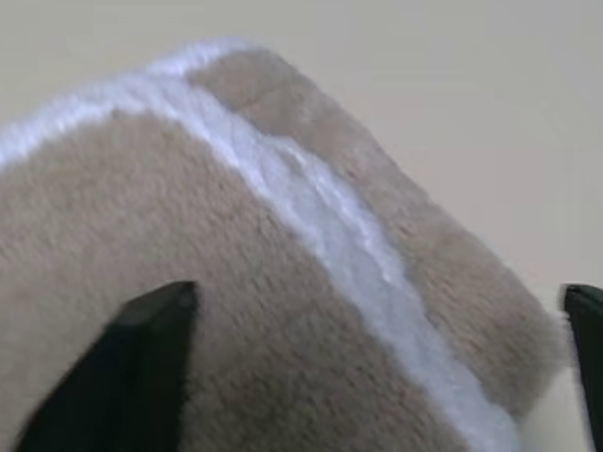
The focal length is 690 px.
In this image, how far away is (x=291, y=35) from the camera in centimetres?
23.6

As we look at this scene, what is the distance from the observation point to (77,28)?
9.30 inches

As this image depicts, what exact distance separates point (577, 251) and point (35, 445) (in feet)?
0.526

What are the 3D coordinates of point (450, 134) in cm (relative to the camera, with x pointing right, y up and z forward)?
(4.7, 2.9, 21.5)

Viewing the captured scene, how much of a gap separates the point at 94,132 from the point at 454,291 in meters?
0.089

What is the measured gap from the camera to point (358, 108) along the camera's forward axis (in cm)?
21.9

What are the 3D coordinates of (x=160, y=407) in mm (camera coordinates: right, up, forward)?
(-20, -26, 100)

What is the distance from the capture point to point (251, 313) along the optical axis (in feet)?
0.457

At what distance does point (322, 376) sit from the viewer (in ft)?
0.437

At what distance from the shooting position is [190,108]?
0.159m

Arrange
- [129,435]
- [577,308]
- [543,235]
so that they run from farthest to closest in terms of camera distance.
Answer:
[543,235], [577,308], [129,435]

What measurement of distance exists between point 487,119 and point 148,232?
0.122m

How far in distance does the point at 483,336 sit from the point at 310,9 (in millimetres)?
143

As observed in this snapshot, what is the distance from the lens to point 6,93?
0.221 metres

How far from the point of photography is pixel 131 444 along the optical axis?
84 millimetres

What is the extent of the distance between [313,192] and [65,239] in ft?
0.179

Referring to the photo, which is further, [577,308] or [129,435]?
[577,308]

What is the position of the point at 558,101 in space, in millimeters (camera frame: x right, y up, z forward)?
(84, 41, 223)

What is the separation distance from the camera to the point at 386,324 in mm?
138

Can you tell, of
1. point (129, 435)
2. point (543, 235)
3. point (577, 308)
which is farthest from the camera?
point (543, 235)

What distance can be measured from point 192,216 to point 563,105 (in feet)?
0.451

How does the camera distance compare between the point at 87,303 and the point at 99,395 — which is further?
the point at 87,303
